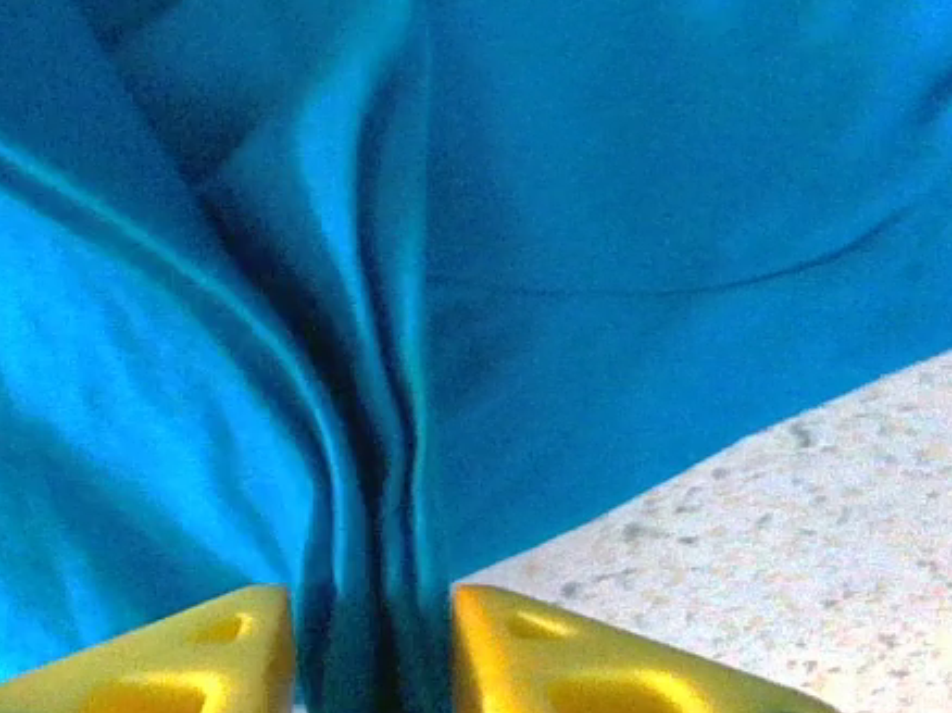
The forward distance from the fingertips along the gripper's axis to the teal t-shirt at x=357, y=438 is 38 millimeters.
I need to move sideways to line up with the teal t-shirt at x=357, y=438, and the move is 2 millimeters left.
